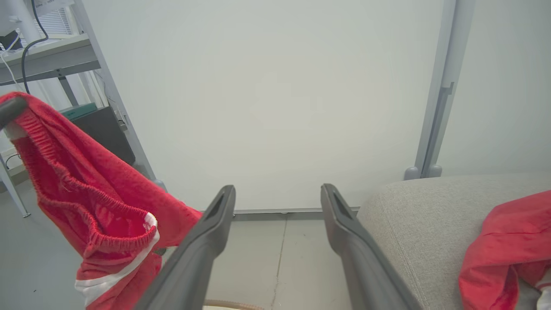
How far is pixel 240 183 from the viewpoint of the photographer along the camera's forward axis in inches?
32.00

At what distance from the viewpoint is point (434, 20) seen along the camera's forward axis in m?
0.51

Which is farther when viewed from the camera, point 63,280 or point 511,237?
point 63,280

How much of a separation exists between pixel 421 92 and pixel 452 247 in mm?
485

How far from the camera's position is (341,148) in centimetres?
70.3

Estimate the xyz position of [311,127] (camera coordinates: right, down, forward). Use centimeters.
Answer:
(11.4, -14.6, 67.8)

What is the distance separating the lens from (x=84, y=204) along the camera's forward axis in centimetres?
20.1

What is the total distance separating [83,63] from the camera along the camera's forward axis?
2.562 feet

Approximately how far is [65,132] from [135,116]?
0.62 m

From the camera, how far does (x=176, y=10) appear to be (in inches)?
21.63

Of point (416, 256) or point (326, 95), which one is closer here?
point (416, 256)

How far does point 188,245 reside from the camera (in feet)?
0.24

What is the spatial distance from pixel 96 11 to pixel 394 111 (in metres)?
0.91

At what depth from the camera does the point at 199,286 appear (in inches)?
2.68

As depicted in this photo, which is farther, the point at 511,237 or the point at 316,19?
the point at 316,19

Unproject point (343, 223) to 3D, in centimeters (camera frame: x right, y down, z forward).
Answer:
(2.6, 2.0, 8.2)

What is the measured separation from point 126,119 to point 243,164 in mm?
434

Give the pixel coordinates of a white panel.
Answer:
(267, 107)
